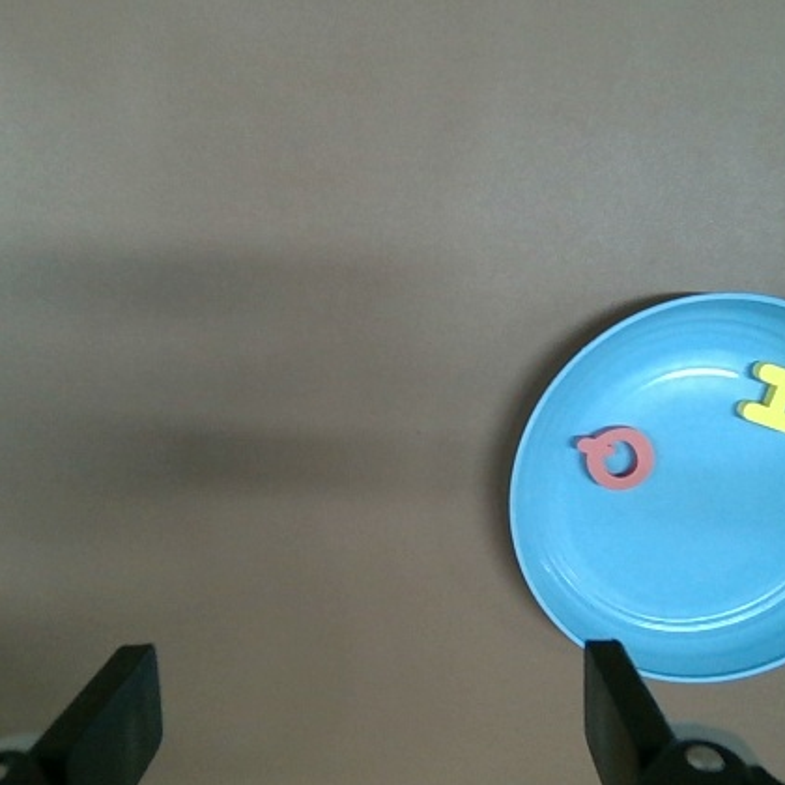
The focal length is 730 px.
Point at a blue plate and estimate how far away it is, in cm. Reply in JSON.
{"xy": [729, 561], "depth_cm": 37.3}
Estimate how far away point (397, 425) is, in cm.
36.4
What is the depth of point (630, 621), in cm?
37.3
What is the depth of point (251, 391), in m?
0.36
